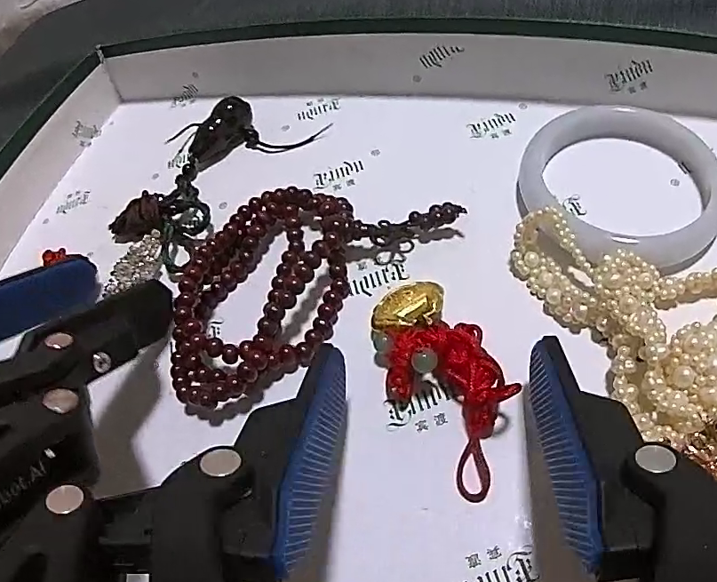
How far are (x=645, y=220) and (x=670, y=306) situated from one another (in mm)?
35

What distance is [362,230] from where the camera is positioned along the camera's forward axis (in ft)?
0.53

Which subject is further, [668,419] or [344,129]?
[344,129]

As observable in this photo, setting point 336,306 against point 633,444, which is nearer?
point 633,444

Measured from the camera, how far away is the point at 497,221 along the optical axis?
0.530 ft

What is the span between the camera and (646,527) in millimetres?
64

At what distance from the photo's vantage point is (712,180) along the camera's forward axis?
0.14 metres

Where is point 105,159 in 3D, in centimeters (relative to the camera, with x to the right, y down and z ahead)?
(-11.9, -5.7, 22.9)

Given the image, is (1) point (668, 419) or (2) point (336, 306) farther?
(2) point (336, 306)

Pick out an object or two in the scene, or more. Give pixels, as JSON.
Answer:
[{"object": "pearl necklace", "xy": [645, 321]}, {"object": "white bangle", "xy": [623, 187]}, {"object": "red knotted cord", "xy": [432, 361]}, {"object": "dark red bead necklace", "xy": [263, 312]}]

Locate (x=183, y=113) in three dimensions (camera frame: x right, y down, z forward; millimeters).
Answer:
(-83, -79, 235)

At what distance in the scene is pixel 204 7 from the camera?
34.2 cm

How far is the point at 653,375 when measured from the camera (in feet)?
0.38

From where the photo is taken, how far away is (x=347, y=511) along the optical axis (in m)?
0.12

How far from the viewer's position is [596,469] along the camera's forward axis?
0.248 ft

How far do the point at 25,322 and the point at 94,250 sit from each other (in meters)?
0.05

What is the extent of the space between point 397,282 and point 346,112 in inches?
3.37

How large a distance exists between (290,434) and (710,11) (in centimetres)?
30.4
